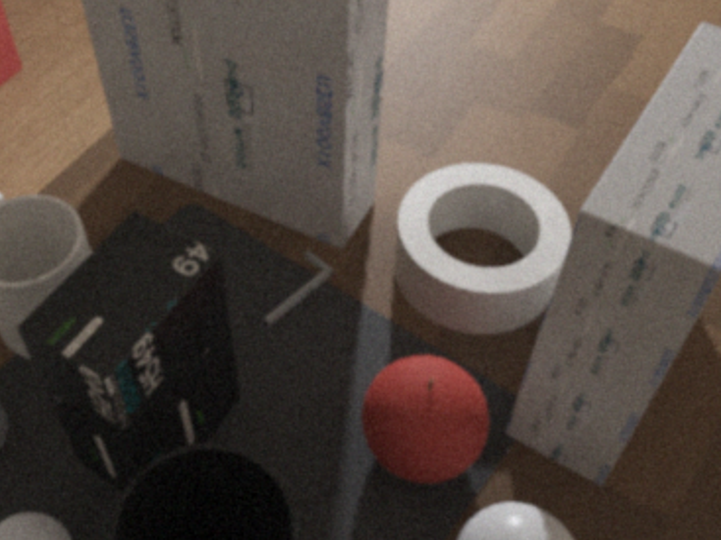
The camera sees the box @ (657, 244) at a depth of 40.4cm.
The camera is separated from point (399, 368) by 53.5cm.
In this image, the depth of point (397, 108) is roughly 76.4cm.
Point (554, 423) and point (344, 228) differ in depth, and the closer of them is point (554, 423).
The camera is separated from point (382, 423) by 52.0cm.
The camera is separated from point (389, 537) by 53.7cm.
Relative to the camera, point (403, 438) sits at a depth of 51.3cm.
